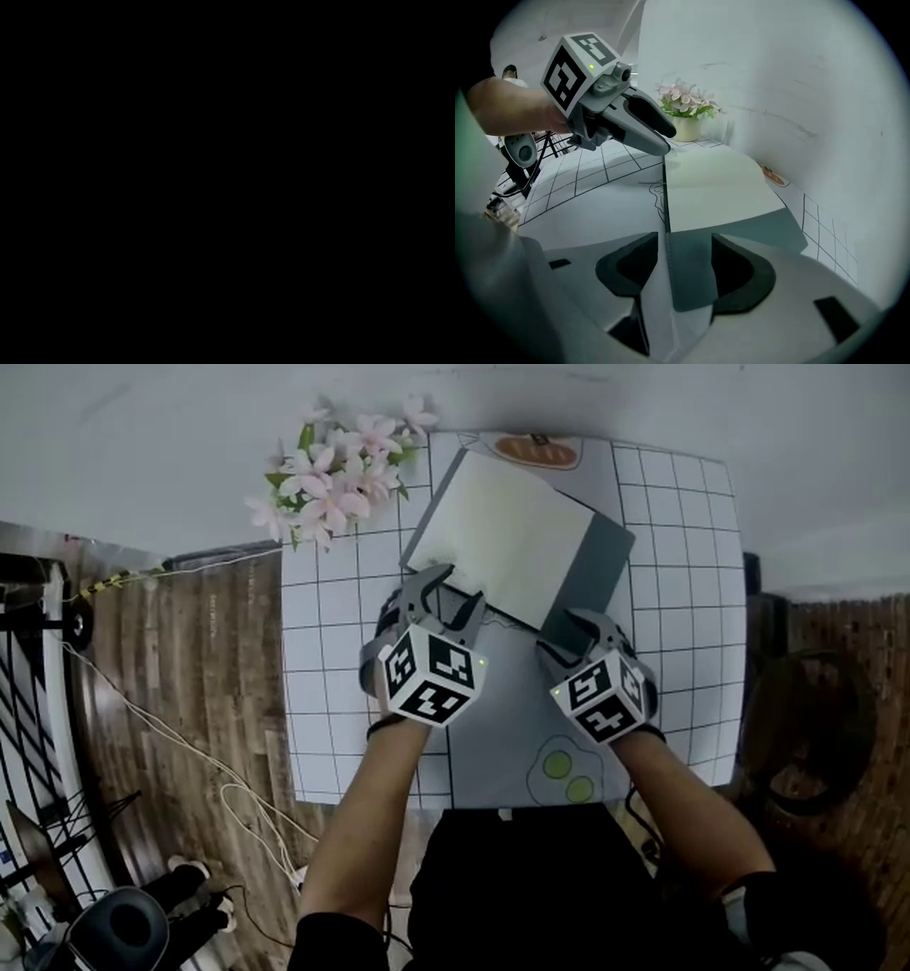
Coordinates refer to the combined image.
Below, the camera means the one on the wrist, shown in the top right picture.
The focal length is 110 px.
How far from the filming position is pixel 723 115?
0.345 m

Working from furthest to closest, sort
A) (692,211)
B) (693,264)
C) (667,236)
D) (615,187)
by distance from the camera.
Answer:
(615,187) → (692,211) → (667,236) → (693,264)

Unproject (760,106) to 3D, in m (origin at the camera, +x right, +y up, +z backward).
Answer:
(0.222, 0.219, -0.235)

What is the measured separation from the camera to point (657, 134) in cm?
14.0

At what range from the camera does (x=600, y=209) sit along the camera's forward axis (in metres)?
0.136

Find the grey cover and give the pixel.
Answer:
(693, 284)

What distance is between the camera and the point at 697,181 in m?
0.202

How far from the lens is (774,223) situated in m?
0.133

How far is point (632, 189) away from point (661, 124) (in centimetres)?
12.5

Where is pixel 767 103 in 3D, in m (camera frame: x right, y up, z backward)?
(0.234, 0.219, -0.215)

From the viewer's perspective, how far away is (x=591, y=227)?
0.373ft

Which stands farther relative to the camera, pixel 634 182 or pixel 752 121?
pixel 752 121

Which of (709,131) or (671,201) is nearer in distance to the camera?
(671,201)

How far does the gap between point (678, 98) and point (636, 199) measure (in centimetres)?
27.7

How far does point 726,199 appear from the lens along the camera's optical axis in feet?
0.565

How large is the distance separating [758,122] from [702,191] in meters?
0.284

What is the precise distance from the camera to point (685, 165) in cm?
23.6

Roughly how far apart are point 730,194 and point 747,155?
22.0 cm
